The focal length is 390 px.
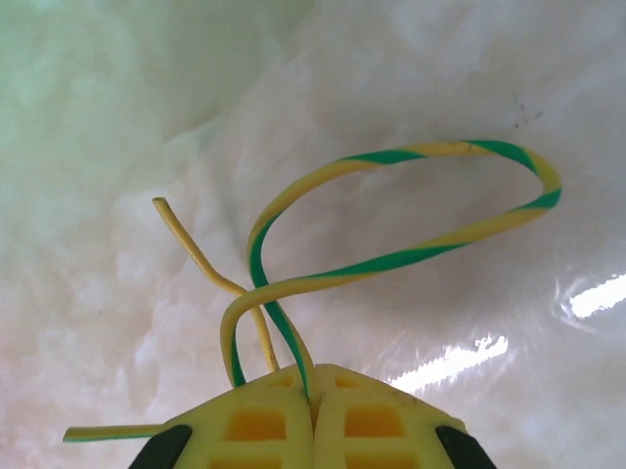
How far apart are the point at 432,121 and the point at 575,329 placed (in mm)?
60

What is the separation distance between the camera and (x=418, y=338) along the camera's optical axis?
0.346ft

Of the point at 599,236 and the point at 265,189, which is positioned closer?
the point at 599,236

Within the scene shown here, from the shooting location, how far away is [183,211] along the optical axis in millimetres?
119

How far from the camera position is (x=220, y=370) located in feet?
0.437

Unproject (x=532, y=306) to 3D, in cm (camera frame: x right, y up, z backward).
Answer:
(5.3, -1.7, -9.3)

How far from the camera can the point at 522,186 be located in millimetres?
86

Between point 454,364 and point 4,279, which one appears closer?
point 454,364

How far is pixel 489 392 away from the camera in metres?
0.103

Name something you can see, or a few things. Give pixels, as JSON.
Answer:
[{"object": "plain yellow wire", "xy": [198, 253]}, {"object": "green-and-yellow striped cable", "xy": [422, 154]}]

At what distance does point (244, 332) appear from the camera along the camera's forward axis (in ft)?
0.409

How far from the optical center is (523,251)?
90mm

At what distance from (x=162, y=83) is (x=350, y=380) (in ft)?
0.307

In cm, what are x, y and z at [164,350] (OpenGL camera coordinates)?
(-5.4, -4.1, -13.9)

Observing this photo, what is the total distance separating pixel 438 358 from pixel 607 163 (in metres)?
0.061

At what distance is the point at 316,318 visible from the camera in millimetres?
114

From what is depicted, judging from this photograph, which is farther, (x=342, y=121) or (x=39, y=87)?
(x=39, y=87)
